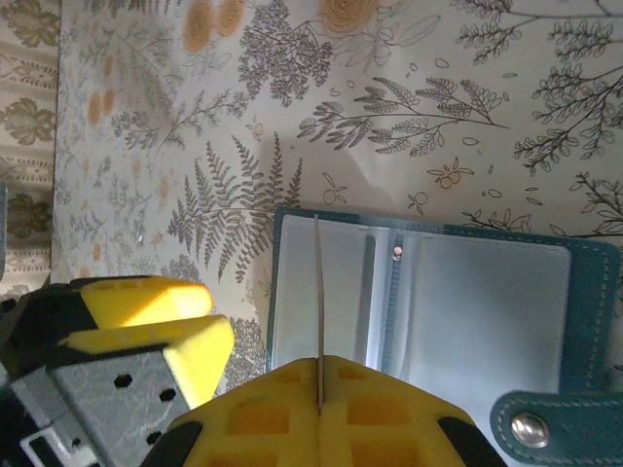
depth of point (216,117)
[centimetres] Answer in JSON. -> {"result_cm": 27.0}
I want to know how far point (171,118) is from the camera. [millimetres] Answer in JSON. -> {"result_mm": 313}
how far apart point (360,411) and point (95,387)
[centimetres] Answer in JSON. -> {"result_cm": 9.9}
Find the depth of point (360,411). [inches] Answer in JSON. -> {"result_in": 2.8}
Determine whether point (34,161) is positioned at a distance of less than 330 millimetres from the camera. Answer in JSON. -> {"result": false}
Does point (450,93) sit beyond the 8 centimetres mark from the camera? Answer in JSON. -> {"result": true}
